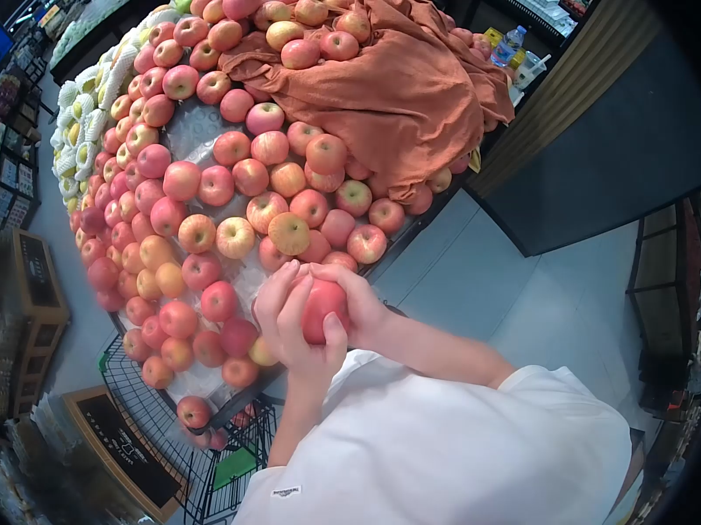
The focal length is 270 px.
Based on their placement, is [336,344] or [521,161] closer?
[336,344]

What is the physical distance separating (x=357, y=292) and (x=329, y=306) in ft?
0.11

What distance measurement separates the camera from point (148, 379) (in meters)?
0.42

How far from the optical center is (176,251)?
499 mm

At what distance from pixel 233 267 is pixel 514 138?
1264mm

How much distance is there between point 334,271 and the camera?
282mm

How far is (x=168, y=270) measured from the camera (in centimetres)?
44.4

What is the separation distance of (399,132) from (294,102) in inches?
8.64

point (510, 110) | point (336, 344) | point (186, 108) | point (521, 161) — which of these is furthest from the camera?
point (521, 161)

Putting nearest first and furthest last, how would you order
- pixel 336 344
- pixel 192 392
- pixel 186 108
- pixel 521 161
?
pixel 336 344
pixel 186 108
pixel 192 392
pixel 521 161

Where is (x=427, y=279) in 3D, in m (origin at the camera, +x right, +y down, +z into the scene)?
(0.420, 0.094, 1.430)

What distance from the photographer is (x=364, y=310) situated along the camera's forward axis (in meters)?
0.29

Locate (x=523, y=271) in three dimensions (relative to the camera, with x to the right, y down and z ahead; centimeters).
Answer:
(112.7, 5.7, 148.6)

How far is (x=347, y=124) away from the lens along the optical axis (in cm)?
46.4

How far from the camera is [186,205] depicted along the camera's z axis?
48.5 centimetres

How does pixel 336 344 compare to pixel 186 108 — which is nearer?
pixel 336 344

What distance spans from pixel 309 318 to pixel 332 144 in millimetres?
330

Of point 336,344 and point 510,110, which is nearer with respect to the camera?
point 336,344

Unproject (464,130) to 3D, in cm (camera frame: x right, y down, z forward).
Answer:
(25.5, -28.7, 50.0)

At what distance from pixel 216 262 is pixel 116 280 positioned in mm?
278

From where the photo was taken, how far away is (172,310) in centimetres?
44.2

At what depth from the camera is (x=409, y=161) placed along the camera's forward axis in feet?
1.67

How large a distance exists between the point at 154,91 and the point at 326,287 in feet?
1.90
